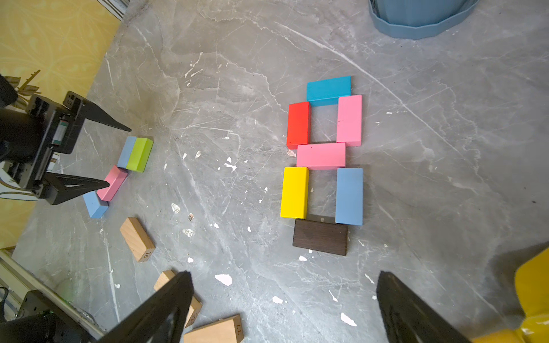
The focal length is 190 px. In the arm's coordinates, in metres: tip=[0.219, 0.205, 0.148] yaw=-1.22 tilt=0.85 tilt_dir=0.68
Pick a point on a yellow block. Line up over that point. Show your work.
Yellow block: pixel (296, 174)
Going straight down, the gripper lands at: (323, 260)
Offset right in the picture ≈ -0.025 m
Offset up in the picture ≈ 0.093 m
Picture right, in the arm's axes = (cos(yaw), sin(yaw)) = (cos(-1.22), sin(-1.22)) = (0.344, -0.939)
Picture up, in the arm's axes = (-sin(yaw), cos(yaw)) = (0.939, 0.344)
Move = offset right × picture right + offset up × picture up = -0.025 × (0.344, -0.939) + 0.093 × (0.939, 0.344) = (0.079, 0.055) m
Goal = tip + move = (0.219, 0.205) + (0.079, 0.055) = (0.298, 0.260) m
Distance to move = √(0.079² + 0.055²) = 0.096 m
Already lined up (within 0.02 m)? 0.096 ≥ 0.02, so no
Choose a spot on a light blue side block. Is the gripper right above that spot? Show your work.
Light blue side block: pixel (349, 175)
Going straight down, the gripper lands at: (323, 260)
Offset right in the picture ≈ 0.037 m
Offset up in the picture ≈ 0.086 m
Picture right, in the arm's axes = (cos(yaw), sin(yaw)) = (cos(-1.22), sin(-1.22)) = (0.344, -0.939)
Picture up, in the arm's axes = (-sin(yaw), cos(yaw)) = (0.939, 0.344)
Move = offset right × picture right + offset up × picture up = 0.037 × (0.344, -0.939) + 0.086 × (0.939, 0.344) = (0.093, -0.005) m
Goal = tip + move = (0.219, 0.205) + (0.093, -0.005) = (0.312, 0.200) m
Distance to move = √(0.093² + (-0.005)²) = 0.093 m
Lined up (within 0.02 m)? 0.093 ≥ 0.02, so no
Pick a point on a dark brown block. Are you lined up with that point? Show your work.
Dark brown block: pixel (317, 236)
Going straight down, the gripper lands at: (323, 260)
Offset right in the picture ≈ -0.003 m
Offset up in the picture ≈ 0.024 m
Picture right, in the arm's axes = (cos(yaw), sin(yaw)) = (cos(-1.22), sin(-1.22)) = (0.344, -0.939)
Picture up, in the arm's axes = (-sin(yaw), cos(yaw)) = (0.939, 0.344)
Move = offset right × picture right + offset up × picture up = -0.003 × (0.344, -0.939) + 0.024 × (0.939, 0.344) = (0.022, 0.011) m
Goal = tip + move = (0.219, 0.205) + (0.022, 0.011) = (0.241, 0.216) m
Distance to move = √(0.022² + 0.011²) = 0.025 m
Lined up (within 0.02 m)? 0.025 ≥ 0.02, so no
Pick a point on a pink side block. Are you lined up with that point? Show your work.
Pink side block: pixel (349, 105)
Going straight down, the gripper lands at: (323, 260)
Offset right in the picture ≈ 0.045 m
Offset up in the picture ≈ 0.171 m
Picture right, in the arm's axes = (cos(yaw), sin(yaw)) = (cos(-1.22), sin(-1.22)) = (0.344, -0.939)
Picture up, in the arm's axes = (-sin(yaw), cos(yaw)) = (0.939, 0.344)
Move = offset right × picture right + offset up × picture up = 0.045 × (0.344, -0.939) + 0.171 × (0.939, 0.344) = (0.176, 0.017) m
Goal = tip + move = (0.219, 0.205) + (0.176, 0.017) = (0.395, 0.222) m
Distance to move = √(0.176² + 0.017²) = 0.177 m
Lined up (within 0.02 m)? 0.177 ≥ 0.02, so no
